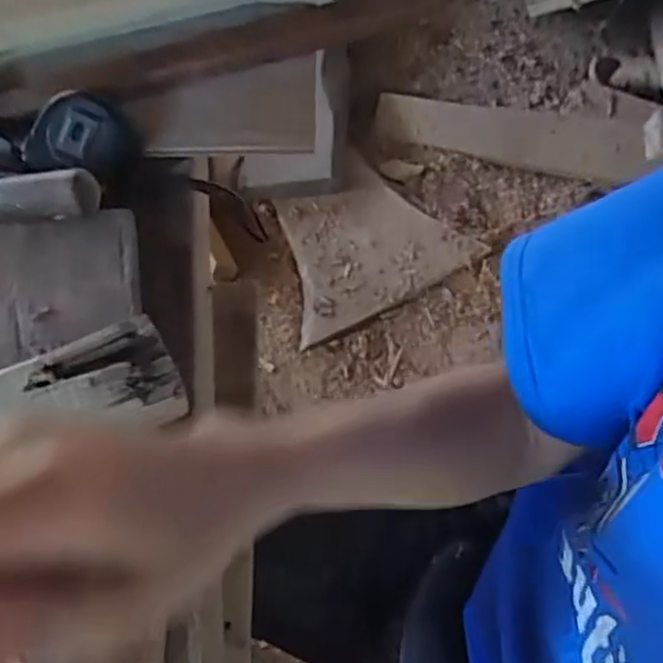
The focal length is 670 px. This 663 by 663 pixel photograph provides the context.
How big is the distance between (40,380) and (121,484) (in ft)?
0.607

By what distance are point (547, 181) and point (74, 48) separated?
42.48 inches

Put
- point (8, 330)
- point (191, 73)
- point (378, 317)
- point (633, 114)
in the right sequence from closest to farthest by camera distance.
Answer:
1. point (8, 330)
2. point (191, 73)
3. point (378, 317)
4. point (633, 114)

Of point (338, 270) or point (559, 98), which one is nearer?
point (338, 270)

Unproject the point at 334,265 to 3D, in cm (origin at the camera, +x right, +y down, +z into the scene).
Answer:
(0.5, -12.8, 129.9)

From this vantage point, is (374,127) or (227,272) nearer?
(227,272)

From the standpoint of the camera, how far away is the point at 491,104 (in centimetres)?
144.9

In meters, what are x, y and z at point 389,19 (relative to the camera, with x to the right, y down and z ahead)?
(0.044, -0.238, 0.513)

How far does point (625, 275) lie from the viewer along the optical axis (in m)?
0.278

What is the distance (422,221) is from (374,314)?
0.716 ft

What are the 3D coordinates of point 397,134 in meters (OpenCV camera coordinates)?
(0.136, -0.415, 1.415)

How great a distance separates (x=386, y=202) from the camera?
4.346 ft

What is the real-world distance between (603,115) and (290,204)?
659 millimetres

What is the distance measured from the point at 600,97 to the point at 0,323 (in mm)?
1366

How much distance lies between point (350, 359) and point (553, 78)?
796 mm

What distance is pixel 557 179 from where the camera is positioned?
1.363m

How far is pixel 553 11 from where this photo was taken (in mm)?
1471

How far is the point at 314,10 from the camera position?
516 millimetres

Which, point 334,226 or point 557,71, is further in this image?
point 557,71

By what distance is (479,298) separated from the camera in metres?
1.259

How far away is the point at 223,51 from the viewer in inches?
19.22

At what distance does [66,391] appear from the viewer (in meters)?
0.322

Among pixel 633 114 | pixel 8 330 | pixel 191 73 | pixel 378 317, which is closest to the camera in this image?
pixel 8 330
